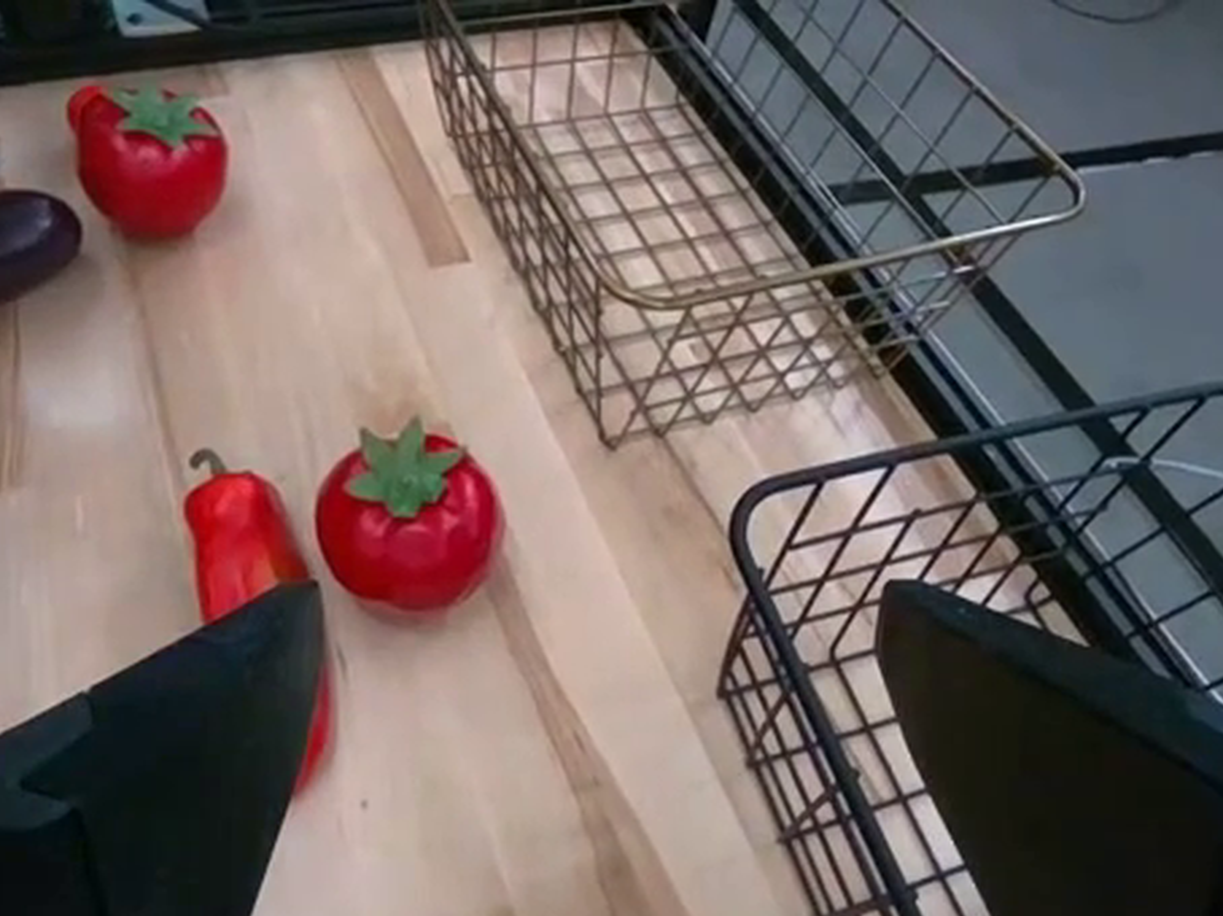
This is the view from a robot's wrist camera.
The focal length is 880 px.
For a 6 inches opening, is the red tomato @ (152, 146) narrow enough? -> Yes.
At what distance from the camera does the pepper @ (235, 515) appear? -> Around 12.9 inches.
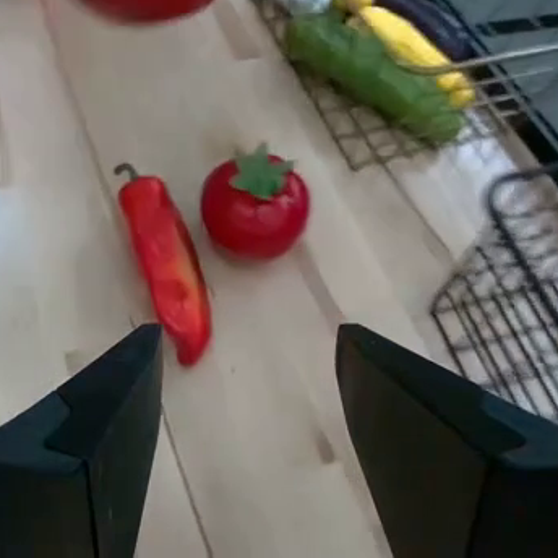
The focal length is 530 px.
For a 2 inches opening, is the tomato @ (253, 193) narrow enough? -> No.
At what distance from the camera does the green cucumber @ (339, 52) appear? -> Around 16.3 inches.
